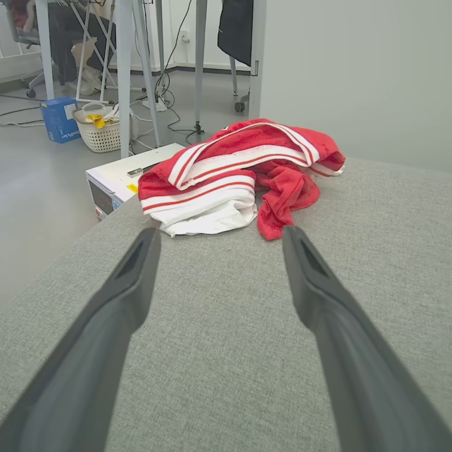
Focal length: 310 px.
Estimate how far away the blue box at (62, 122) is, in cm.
137.7
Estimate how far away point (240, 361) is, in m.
0.204
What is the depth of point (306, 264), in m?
0.089
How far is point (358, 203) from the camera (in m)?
0.337
